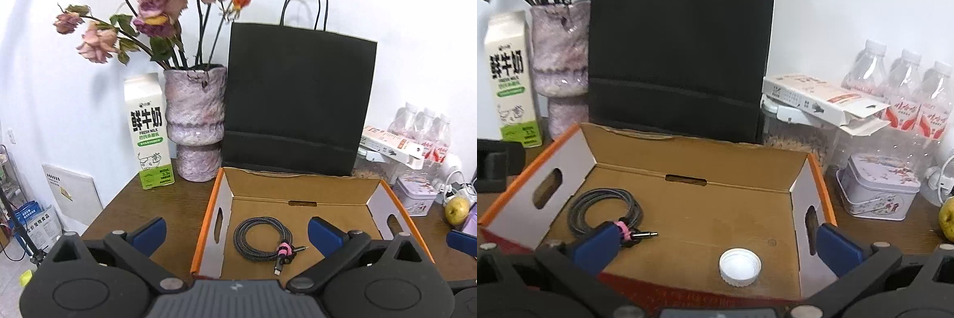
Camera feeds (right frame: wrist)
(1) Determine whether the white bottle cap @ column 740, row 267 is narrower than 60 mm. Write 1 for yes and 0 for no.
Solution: 1
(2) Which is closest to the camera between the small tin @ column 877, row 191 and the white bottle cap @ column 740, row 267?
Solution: white bottle cap
